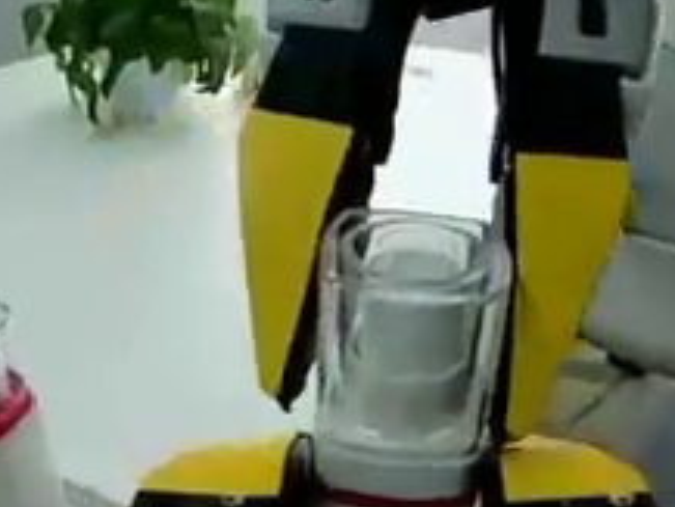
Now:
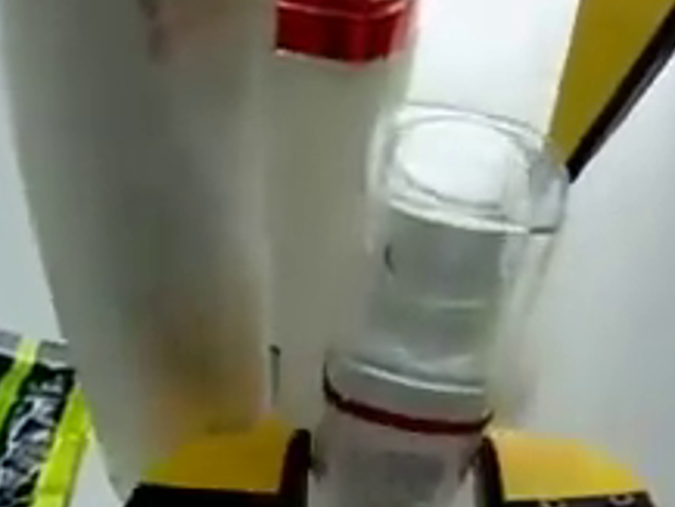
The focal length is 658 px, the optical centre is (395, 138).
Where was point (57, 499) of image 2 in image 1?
out of view
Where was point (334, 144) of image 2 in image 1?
out of view
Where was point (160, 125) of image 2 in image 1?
out of view
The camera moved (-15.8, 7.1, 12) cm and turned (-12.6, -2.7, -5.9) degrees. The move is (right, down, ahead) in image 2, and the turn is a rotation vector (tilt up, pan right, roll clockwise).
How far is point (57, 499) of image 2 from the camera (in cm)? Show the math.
In image 1: out of view, so can't triangulate
Depth by eye ≈ 13.8 cm
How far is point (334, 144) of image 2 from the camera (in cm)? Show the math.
In image 1: out of view, so can't triangulate
Depth by eye ≈ 12.2 cm
